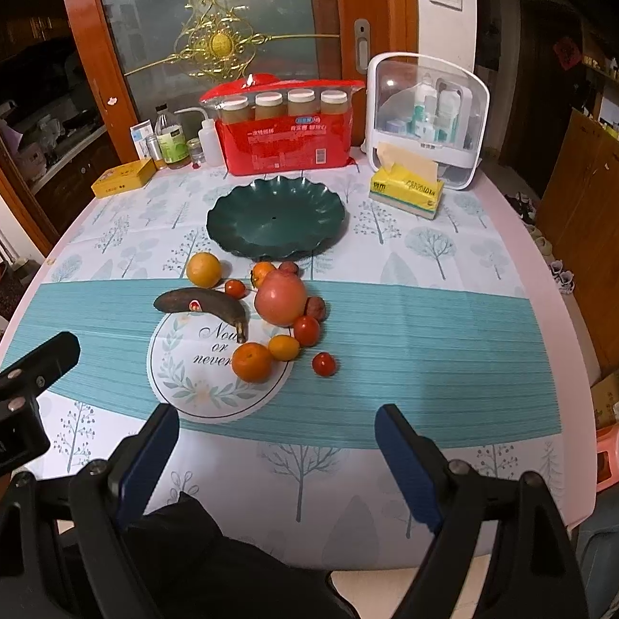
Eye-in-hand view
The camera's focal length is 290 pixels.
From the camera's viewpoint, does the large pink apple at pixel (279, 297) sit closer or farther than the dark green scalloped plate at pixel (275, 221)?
Closer

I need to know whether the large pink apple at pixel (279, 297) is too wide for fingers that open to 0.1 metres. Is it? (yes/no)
No

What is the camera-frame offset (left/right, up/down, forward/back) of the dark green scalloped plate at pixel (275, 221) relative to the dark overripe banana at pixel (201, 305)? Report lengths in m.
Right by 0.10 metres, up by 0.16 metres, forward by 0.11 metres

